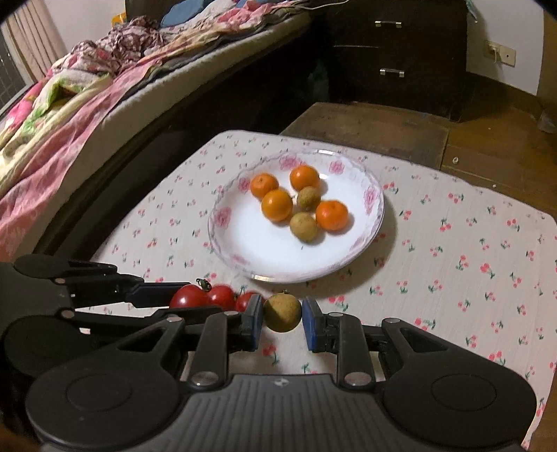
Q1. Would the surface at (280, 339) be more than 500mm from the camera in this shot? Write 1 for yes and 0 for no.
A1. 0

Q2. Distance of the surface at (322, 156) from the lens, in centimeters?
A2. 31.7

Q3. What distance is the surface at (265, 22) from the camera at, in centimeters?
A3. 59.6

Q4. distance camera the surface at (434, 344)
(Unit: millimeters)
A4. 66

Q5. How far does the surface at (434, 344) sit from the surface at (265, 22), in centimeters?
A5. 83.8

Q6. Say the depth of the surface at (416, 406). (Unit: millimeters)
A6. 41

